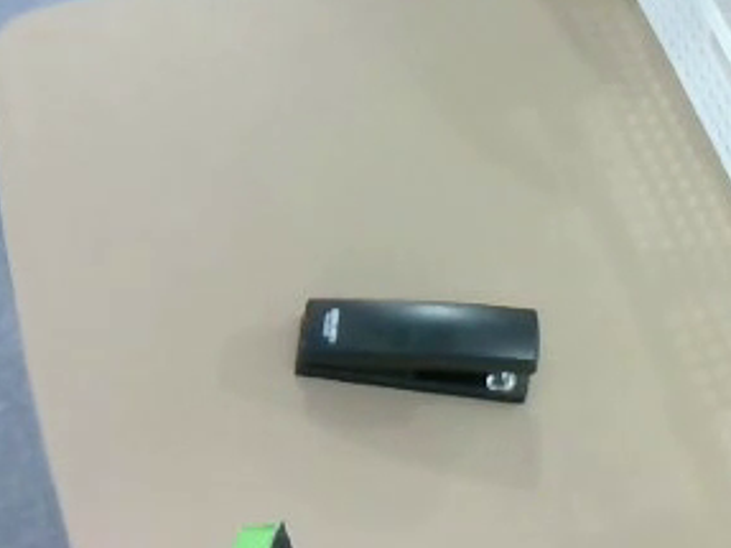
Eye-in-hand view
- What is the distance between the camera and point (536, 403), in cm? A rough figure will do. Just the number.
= 48
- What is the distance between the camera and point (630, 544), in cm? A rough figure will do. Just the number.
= 45
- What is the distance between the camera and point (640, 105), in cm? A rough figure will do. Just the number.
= 56
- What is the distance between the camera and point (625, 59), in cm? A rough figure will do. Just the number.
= 57
